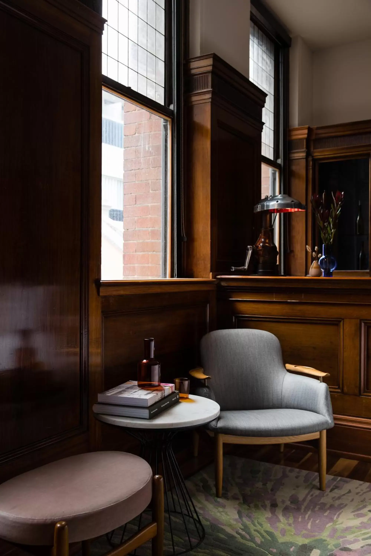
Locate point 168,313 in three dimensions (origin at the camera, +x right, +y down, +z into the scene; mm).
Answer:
(-99, 203, 2965)

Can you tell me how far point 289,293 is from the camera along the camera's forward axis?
336cm

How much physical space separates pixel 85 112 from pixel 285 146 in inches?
144

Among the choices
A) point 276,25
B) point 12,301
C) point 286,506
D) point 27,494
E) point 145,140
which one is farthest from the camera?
point 276,25

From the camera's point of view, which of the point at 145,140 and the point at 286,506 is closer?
the point at 286,506

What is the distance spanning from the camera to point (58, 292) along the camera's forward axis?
6.88 ft

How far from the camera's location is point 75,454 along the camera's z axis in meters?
2.21

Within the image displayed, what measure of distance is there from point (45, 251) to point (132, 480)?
3.02 ft

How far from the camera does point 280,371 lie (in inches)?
121

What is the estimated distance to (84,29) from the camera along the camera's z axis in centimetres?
223

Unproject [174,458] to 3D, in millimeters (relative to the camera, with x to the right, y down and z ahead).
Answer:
(-48, 759, 2158)

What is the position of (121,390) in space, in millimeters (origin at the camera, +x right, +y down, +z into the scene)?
(-267, 470, 2150)

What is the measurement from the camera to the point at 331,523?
2.32m

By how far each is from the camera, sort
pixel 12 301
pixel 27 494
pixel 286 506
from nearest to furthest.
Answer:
pixel 27 494
pixel 12 301
pixel 286 506

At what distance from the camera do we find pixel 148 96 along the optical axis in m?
3.22

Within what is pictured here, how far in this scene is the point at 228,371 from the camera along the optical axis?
9.93 feet

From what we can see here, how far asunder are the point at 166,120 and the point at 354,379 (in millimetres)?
2067

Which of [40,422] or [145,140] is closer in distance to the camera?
[40,422]

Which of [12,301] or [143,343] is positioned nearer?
[12,301]

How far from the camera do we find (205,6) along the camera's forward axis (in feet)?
11.6

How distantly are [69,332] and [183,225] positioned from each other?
153 centimetres

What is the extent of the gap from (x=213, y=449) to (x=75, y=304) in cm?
144

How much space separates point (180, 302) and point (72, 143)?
124 centimetres
